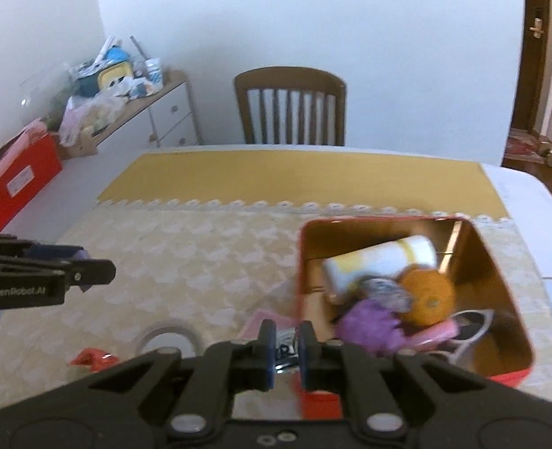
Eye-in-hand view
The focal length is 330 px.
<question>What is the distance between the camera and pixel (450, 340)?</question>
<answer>Around 9.3 inches</answer>
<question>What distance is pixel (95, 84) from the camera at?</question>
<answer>Around 35.7 inches</answer>
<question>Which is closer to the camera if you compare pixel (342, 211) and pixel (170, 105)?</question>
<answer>Pixel (342, 211)</answer>
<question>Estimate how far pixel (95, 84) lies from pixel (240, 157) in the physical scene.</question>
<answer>Around 27.8 inches</answer>
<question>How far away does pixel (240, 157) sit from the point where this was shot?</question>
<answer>Around 23.1 inches</answer>
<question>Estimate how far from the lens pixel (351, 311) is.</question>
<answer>Around 10.0 inches</answer>
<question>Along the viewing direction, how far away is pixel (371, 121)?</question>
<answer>Around 46.8 inches</answer>
